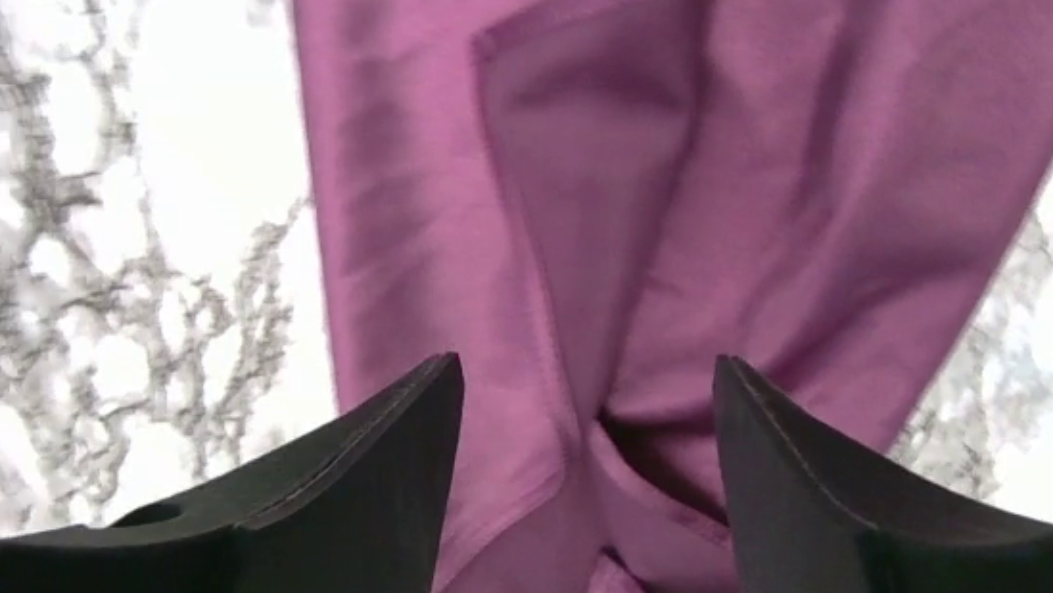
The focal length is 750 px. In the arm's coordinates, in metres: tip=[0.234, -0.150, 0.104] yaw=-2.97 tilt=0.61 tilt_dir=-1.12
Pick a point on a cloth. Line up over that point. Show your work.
Cloth: pixel (674, 87)
Going straight down, the gripper lands at: (645, 261)
Gap right in the picture ≈ 0.008 m
Gap up in the picture ≈ 0.051 m
Picture right, in the arm's axes = (cos(yaw), sin(yaw)) = (cos(-2.97), sin(-2.97)) = (-0.985, -0.171)
Picture up, in the arm's axes = (-sin(yaw), cos(yaw)) = (0.171, -0.985)
Move = gap right × picture right + gap up × picture up = 0.008 × (-0.985, -0.171) + 0.051 × (0.171, -0.985) = (0.001, -0.052) m
Target = tip + move = (0.234, -0.150) + (0.001, -0.052) = (0.235, -0.202) m
Length of the move = √(0.001² + (-0.052)²) = 0.052 m
Already lined up (within 0.02 m)? 0.052 ≥ 0.02, so no
